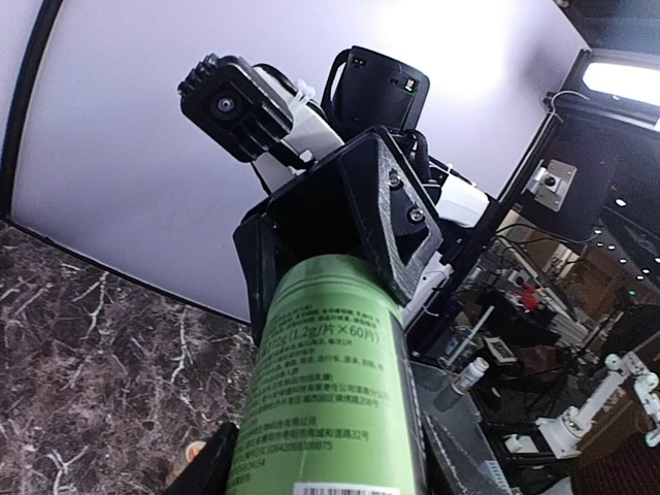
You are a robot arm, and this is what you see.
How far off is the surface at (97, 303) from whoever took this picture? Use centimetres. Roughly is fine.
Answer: 52 centimeters, roughly.
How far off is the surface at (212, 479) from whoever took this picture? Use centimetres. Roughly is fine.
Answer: 6 centimeters, roughly.
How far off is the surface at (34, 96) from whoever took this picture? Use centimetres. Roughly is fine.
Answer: 50 centimeters, roughly.
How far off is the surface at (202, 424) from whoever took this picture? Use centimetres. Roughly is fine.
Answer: 45 centimeters, roughly.
